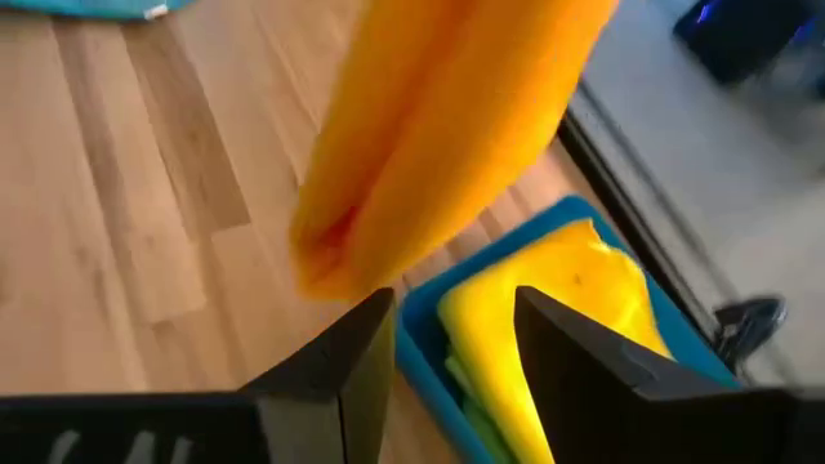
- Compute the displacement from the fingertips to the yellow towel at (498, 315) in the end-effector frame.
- right by 41 mm, down by 87 mm and forward by 137 mm
